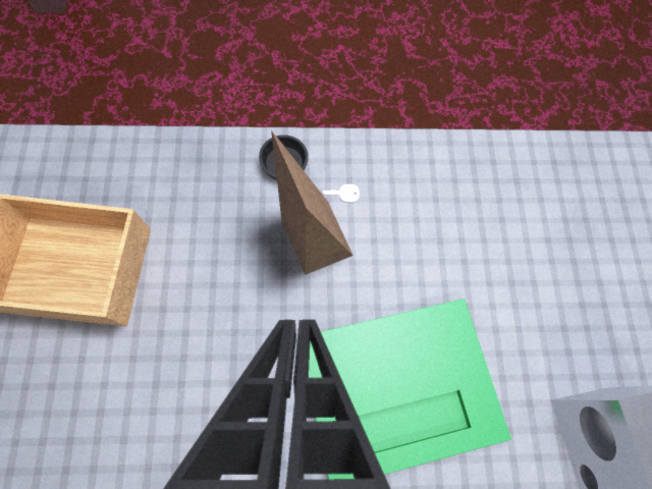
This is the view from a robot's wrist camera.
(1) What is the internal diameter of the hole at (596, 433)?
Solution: about 48 millimeters
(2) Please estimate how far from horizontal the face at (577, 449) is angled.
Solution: about 90°
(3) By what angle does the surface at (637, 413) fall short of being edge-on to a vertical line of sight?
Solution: about 90°
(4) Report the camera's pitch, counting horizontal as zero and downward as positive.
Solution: about 71°
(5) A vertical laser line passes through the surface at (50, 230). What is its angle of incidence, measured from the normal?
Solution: about 0°
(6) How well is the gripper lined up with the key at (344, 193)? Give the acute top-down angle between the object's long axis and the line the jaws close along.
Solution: about 3°
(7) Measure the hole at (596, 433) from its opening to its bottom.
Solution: about 14 millimeters
